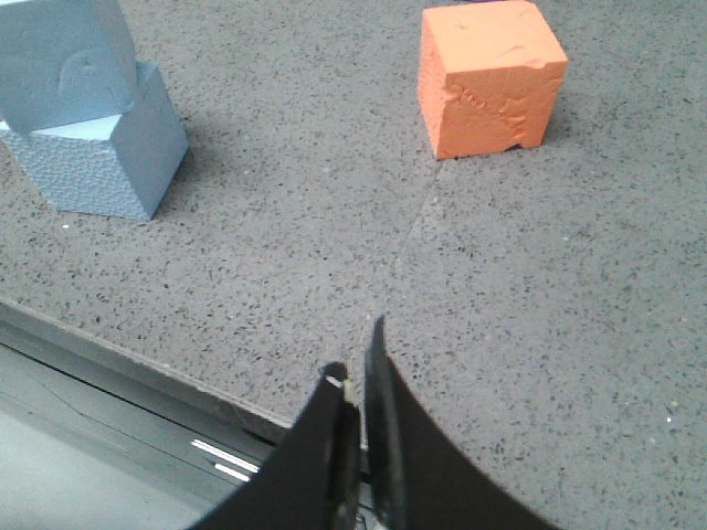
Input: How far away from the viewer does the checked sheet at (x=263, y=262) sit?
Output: Not in view.
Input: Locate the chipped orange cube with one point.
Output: (x=488, y=75)
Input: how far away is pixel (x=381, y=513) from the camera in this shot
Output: 3.2 inches.
